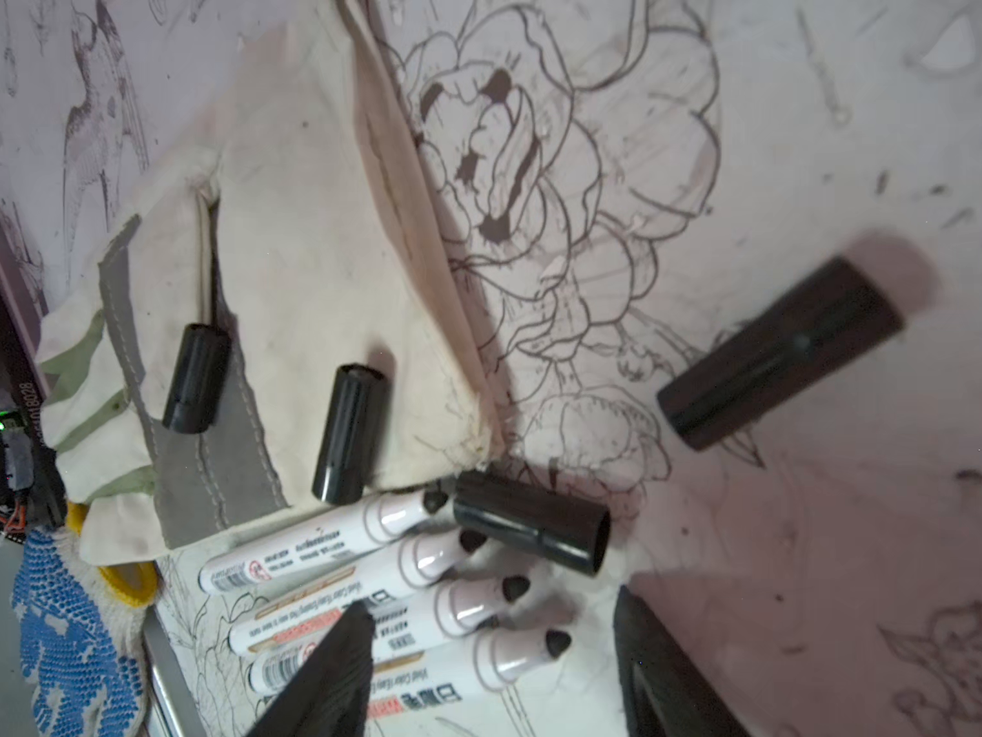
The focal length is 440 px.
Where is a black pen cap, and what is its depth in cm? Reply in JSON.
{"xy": [359, 385], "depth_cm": 11.4}
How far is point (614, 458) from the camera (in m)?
0.094
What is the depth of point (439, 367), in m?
0.101
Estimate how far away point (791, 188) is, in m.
0.074
